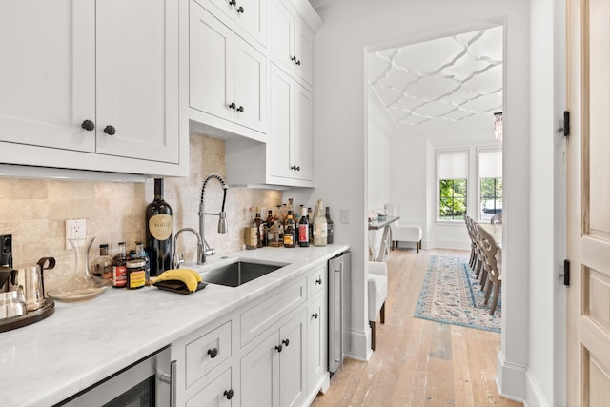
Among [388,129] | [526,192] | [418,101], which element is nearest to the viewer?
[526,192]

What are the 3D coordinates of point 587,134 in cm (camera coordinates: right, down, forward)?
(114, -28, 121)

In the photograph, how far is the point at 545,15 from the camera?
5.26ft

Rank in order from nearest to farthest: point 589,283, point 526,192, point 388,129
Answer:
point 589,283, point 526,192, point 388,129

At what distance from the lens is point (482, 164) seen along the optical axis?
7117 millimetres

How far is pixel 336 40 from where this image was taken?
2496 mm

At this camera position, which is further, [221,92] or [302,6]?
[302,6]

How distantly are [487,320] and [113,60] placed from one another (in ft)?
12.4

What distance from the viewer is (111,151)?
104 cm

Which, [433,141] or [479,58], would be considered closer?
[479,58]

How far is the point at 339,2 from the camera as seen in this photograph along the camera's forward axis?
2.47m

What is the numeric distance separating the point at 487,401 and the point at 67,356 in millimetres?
2306

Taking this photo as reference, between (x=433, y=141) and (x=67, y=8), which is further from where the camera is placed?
(x=433, y=141)

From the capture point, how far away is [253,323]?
1.28 m

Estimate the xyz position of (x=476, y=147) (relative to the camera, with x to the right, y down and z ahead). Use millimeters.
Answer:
(4022, -1322, 7086)

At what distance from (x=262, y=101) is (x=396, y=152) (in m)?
6.32

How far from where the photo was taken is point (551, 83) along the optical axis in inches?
59.4

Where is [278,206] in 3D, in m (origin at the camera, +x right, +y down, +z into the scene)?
(-0.22, 0.02, 2.55)

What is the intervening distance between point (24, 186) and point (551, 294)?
233 cm

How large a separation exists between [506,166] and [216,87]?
1886 millimetres

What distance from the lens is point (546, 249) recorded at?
1591 millimetres

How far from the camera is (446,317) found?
3.25m

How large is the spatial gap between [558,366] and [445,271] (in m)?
4.00
